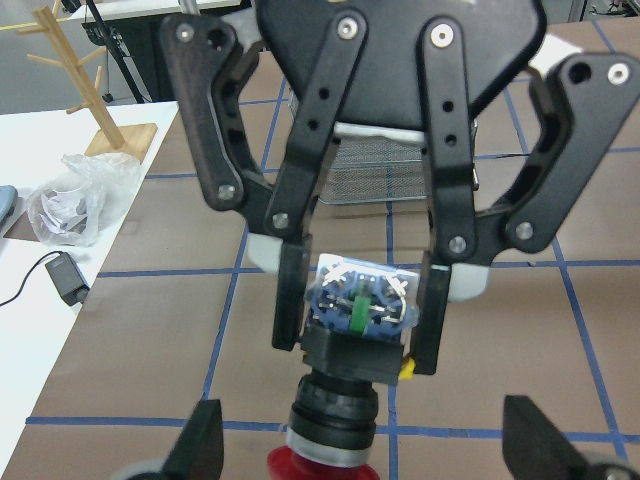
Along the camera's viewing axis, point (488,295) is 635 millimetres out.
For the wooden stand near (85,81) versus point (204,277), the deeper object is the wooden stand near (85,81).
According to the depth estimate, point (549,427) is 123 millimetres from the camera.
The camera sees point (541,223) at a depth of 140 millimetres.
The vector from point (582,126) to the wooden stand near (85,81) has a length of 1072 millimetres.
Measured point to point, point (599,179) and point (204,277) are 650 millimetres apart.
